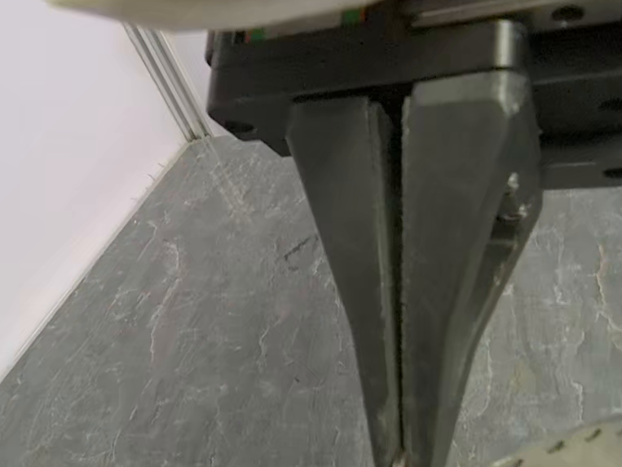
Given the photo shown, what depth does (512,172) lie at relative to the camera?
10.8 centimetres

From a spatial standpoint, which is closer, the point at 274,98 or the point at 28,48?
the point at 274,98

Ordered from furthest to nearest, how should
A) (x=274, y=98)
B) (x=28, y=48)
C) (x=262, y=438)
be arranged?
(x=28, y=48), (x=262, y=438), (x=274, y=98)

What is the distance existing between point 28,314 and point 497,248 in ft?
2.139

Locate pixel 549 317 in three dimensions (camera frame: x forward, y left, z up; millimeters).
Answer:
(392, -172, -57)

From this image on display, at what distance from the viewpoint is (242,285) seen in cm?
54.8

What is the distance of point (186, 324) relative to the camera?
21.06 inches

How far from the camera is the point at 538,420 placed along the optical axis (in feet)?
1.121

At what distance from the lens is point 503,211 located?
0.118m

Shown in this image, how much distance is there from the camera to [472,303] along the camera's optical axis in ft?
0.364

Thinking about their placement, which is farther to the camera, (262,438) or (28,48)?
(28,48)

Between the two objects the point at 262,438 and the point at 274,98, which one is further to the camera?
the point at 262,438

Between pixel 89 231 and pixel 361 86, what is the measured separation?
0.691 metres

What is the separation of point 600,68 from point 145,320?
51.9 centimetres

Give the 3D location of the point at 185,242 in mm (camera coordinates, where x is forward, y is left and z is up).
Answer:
(643, 145, -11)

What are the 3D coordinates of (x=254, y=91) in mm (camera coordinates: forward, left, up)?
(124, 12, 30)

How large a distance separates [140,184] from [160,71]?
0.531ft

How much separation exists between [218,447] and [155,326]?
0.562 ft

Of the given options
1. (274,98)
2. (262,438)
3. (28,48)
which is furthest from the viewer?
(28,48)

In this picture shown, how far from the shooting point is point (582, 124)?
13.1 cm

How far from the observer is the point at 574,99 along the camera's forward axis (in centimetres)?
12.1

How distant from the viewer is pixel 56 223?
2.270 feet

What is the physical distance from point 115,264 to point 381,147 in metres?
0.612
